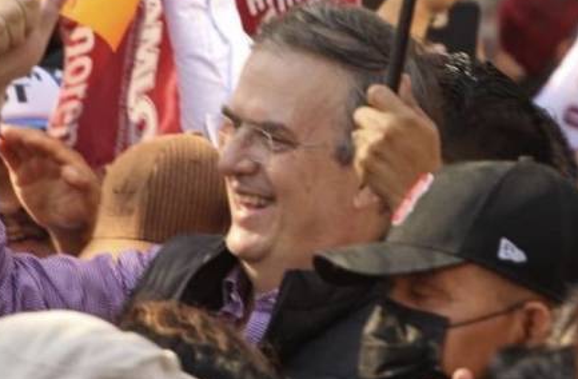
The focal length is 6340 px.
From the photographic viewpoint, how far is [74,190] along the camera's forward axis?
13294 mm

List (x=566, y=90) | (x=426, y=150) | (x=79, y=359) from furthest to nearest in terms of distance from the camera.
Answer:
(x=566, y=90)
(x=426, y=150)
(x=79, y=359)

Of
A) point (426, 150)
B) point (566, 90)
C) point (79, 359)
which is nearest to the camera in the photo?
point (79, 359)

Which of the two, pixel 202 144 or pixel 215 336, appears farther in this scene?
pixel 202 144

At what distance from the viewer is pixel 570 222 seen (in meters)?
10.5

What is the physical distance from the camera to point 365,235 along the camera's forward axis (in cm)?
1186

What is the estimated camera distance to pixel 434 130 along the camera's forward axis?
11519 millimetres

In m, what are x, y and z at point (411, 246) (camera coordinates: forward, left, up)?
(10.47, -0.20, -0.09)

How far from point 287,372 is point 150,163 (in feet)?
4.84

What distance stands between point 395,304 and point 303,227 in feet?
4.39

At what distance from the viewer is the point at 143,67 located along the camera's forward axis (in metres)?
14.3

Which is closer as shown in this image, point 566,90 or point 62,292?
point 62,292

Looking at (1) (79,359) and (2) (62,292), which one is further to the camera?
(2) (62,292)

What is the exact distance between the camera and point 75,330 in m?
9.53

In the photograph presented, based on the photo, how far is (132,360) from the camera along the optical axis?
9.46 meters

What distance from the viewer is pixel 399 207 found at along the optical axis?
1143 centimetres

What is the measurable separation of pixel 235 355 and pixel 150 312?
0.82 ft

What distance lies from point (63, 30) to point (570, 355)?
5166 millimetres

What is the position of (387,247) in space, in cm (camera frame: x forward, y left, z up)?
(1049, -16, -10)

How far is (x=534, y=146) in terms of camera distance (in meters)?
12.2

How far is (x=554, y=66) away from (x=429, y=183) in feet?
26.7

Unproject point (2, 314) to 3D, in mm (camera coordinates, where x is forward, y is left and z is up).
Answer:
(11889, 538, -234)

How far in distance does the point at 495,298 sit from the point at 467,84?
1.83 meters
